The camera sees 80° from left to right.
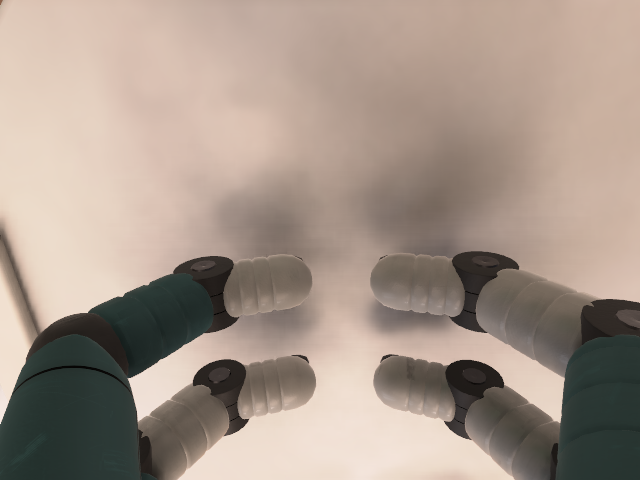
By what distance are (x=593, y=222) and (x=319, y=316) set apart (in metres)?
0.095

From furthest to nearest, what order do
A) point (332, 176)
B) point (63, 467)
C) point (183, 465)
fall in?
point (332, 176), point (183, 465), point (63, 467)

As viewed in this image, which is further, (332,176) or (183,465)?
(332,176)

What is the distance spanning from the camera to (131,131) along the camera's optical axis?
120mm

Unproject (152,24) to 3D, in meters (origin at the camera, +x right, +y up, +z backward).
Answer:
(-0.048, 0.062, -0.109)

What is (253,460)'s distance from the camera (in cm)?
16.7

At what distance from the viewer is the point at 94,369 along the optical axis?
6.5 centimetres

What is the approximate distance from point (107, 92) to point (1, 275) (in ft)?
0.254

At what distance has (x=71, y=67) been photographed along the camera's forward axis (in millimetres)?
114

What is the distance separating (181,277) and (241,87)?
59 millimetres

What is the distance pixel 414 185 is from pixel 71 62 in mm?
110

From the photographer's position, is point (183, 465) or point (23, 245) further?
point (23, 245)

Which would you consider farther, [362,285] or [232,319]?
[362,285]

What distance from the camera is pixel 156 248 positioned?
134 mm

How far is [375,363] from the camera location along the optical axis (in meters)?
0.145

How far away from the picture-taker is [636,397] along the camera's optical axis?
0.172ft

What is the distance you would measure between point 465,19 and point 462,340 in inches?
4.10

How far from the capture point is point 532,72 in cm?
10.7

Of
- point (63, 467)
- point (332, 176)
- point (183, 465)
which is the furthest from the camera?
point (332, 176)

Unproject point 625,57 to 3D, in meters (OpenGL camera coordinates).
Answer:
(0.084, 0.050, -0.105)

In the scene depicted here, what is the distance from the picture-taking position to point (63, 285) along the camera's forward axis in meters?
0.141

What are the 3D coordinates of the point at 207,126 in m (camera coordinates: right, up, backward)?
(-0.035, 0.035, -0.118)

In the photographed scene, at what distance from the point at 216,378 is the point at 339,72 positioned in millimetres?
98
